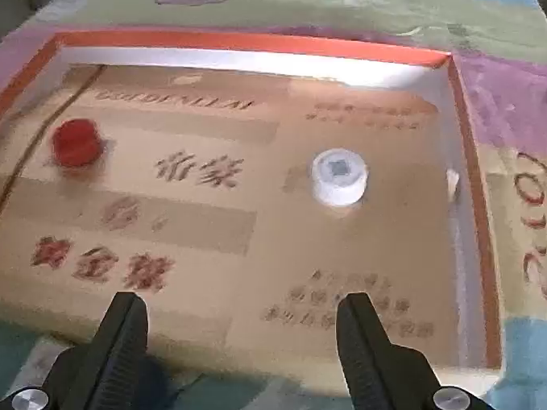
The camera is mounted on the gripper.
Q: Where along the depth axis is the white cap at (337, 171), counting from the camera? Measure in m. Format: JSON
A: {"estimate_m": 0.254}
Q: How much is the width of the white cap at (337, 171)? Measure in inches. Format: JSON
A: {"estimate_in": 1.2}
